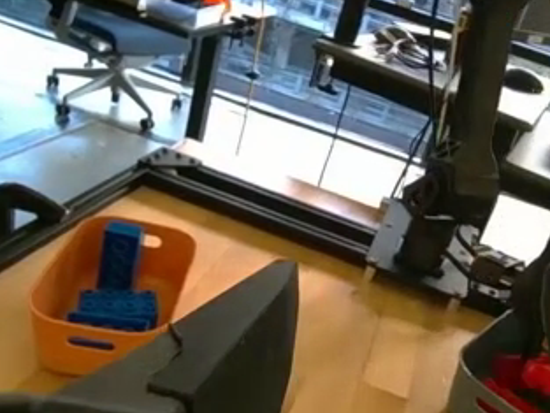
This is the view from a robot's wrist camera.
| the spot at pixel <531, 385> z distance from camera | 500 mm |
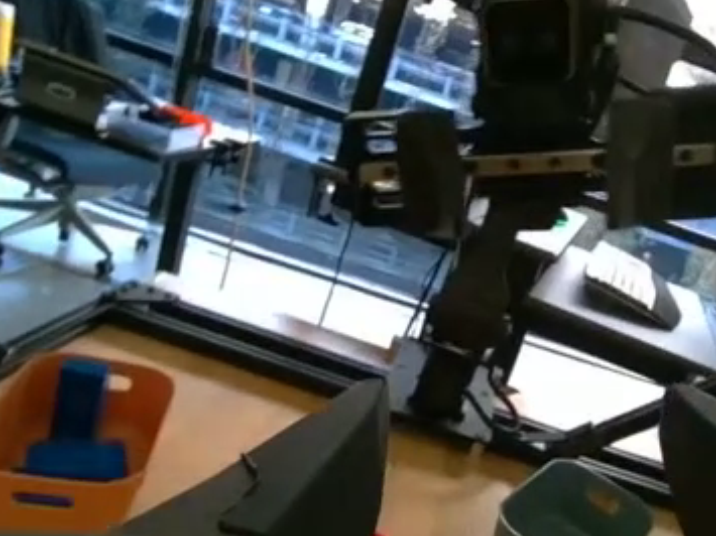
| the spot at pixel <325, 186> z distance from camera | 1233 mm |
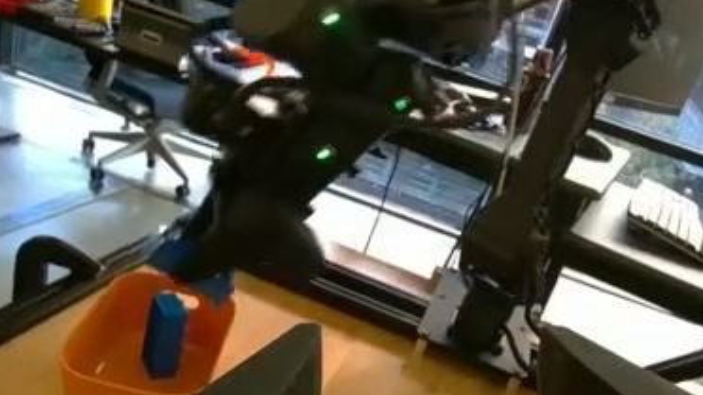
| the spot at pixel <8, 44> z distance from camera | 3943 mm |
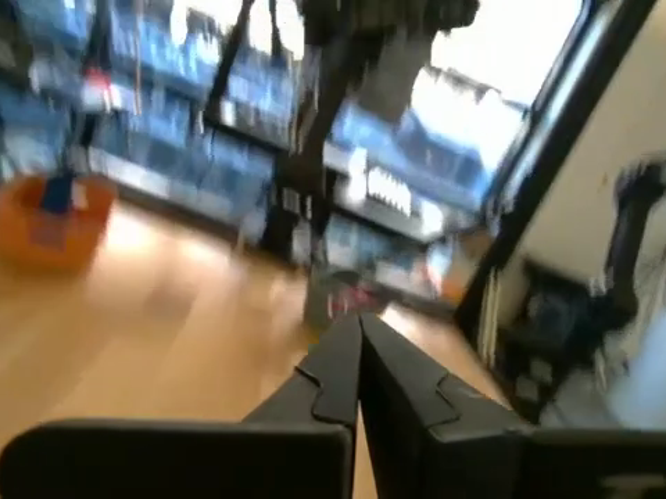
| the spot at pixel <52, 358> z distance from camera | 344 mm |
